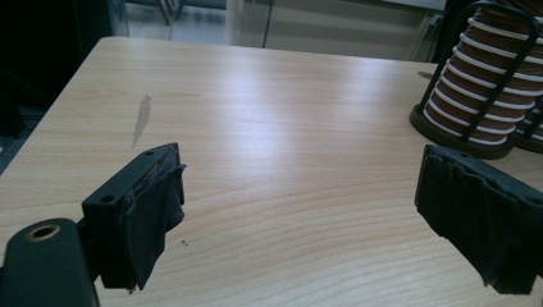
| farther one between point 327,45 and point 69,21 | point 327,45 |
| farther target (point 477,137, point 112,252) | point 477,137 |
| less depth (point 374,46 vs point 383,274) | point 383,274 |
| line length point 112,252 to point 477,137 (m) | 0.33 |
